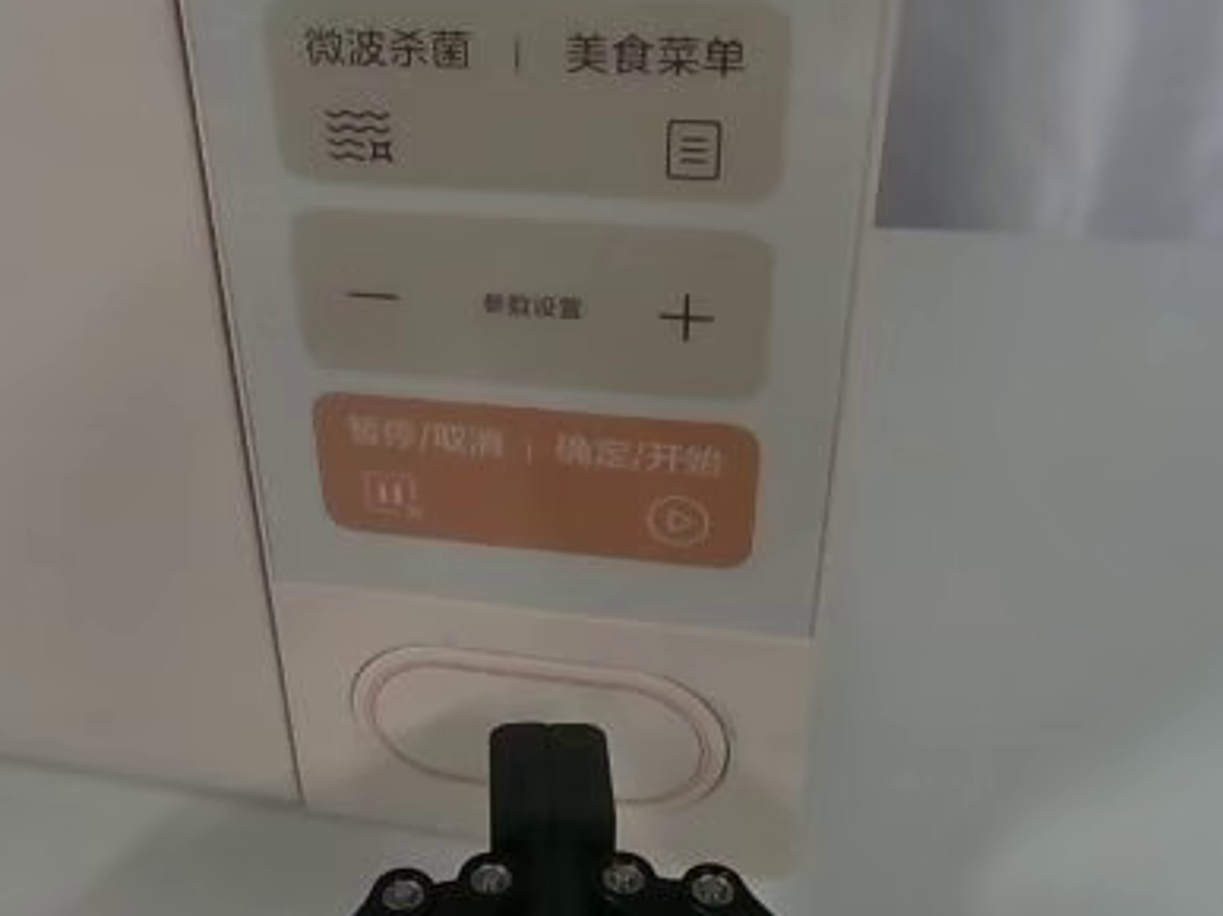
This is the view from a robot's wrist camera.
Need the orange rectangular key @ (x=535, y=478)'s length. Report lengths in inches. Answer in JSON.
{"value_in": 2}
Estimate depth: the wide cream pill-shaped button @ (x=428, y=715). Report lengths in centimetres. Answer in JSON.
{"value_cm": 19}
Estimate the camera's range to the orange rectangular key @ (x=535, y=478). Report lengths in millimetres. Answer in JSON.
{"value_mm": 165}
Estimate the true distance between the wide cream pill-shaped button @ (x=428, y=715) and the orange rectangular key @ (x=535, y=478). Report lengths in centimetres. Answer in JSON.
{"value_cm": 5}
